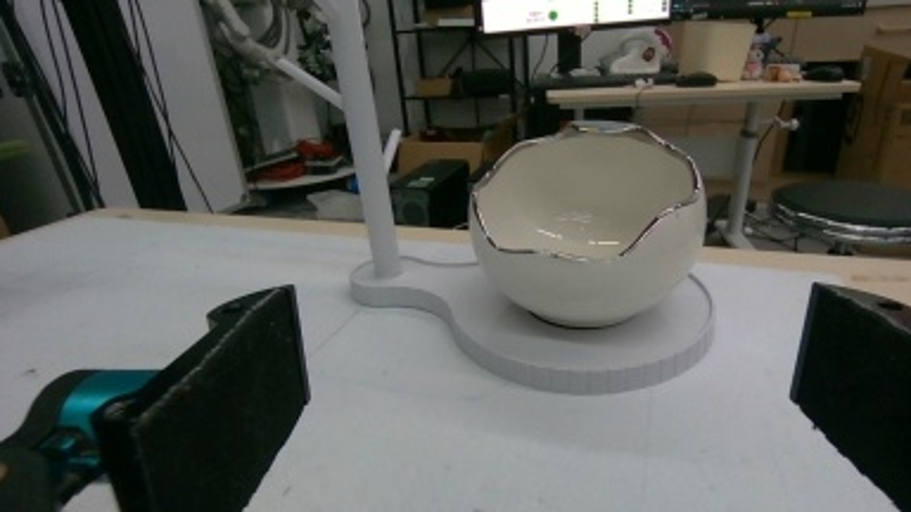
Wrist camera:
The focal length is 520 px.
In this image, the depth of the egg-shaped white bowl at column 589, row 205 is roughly 0.345 meters.
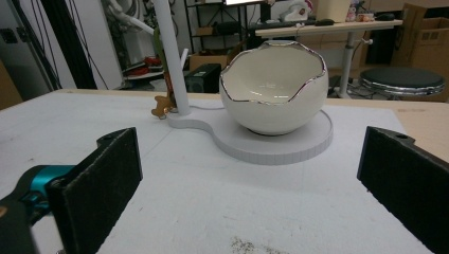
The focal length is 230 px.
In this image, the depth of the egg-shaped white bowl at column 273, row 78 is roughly 0.337 meters.
